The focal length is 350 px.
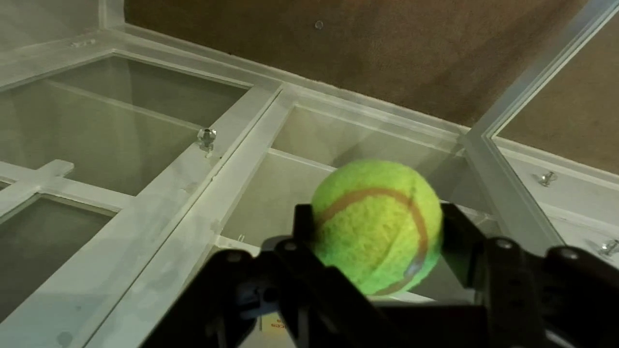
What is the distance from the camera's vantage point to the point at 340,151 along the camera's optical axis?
1.00 metres

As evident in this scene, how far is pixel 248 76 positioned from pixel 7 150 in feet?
1.82

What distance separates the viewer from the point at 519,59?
91.0cm

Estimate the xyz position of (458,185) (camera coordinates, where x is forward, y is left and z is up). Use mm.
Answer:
(955, -394, -24)

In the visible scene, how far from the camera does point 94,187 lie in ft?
1.47

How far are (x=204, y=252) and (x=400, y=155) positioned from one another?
68.0 centimetres

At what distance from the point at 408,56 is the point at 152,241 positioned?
80.6cm

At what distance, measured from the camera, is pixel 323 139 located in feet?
3.25

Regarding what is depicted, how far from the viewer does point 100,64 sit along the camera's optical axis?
33.44 inches

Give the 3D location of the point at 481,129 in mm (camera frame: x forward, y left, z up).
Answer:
(884, -423, 116)

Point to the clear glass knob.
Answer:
(206,137)

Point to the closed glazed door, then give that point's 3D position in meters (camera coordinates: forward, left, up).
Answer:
[150, 217], at (0.416, 0.189, -0.048)

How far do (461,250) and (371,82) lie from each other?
0.91 meters

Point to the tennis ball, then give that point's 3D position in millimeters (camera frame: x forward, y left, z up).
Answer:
(377, 270), at (142, -26, -38)

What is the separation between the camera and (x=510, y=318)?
0.266 ft

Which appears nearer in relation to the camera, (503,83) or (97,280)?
(97,280)

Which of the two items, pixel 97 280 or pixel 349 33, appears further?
pixel 349 33

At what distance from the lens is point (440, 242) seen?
0.15m

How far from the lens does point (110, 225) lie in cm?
39.4

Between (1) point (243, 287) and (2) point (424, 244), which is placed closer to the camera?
(1) point (243, 287)
